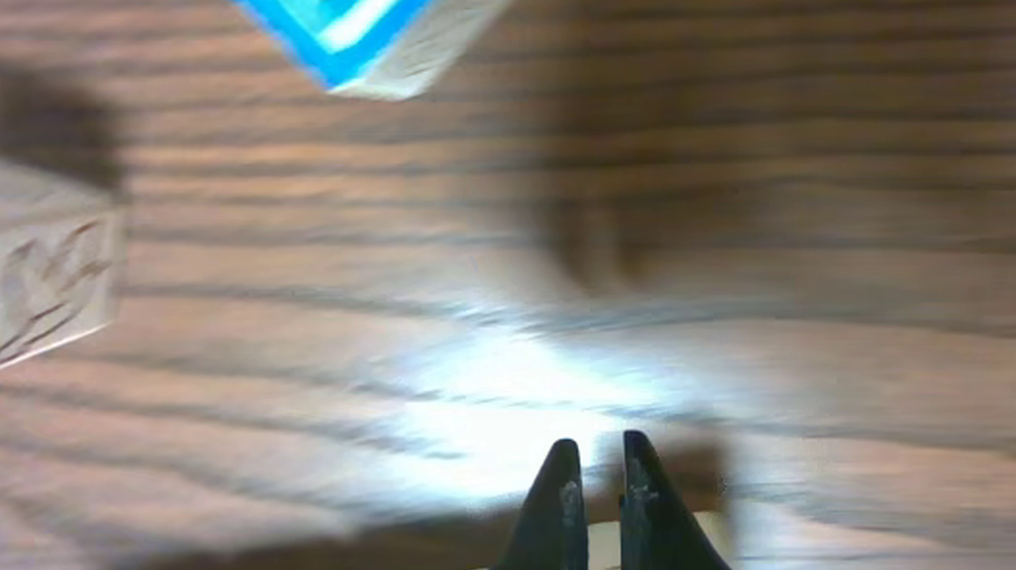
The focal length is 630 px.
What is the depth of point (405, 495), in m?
0.14
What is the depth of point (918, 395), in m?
0.12
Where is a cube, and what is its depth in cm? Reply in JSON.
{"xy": [47, 222], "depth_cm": 11.2}
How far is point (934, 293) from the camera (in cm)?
12.0
